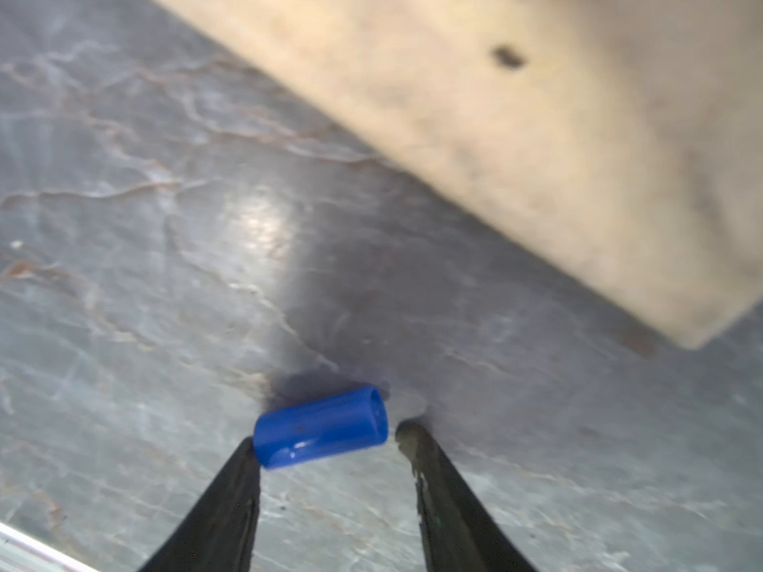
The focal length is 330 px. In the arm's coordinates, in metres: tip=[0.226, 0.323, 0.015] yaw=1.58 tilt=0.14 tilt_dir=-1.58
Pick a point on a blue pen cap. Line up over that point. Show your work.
Blue pen cap: at (321, 425)
Going straight down, the gripper lands at: (336, 438)
Error right in the picture ~ -0.003 m
Error up in the picture ~ 0.016 m
Picture right, in the arm's axes = (cos(yaw), sin(yaw)) = (cos(1.58), sin(1.58)) = (-0.009, 1.000)
Picture up, in the arm's axes = (-sin(yaw), cos(yaw)) = (-1.000, -0.009)
Move = error right * picture right + error up * picture up = -0.003 * (-0.009, 1.000) + 0.016 * (-1.000, -0.009) = (-0.016, -0.003) m
Goal = tip + move = (0.226, 0.323) + (-0.016, -0.003) = (0.210, 0.320) m
Distance to move = sqrt((-0.016)**2 + (-0.003)**2) = 0.016 m
Lined up to begin with (within 0.02 m)? 0.016 < 0.02, so yes
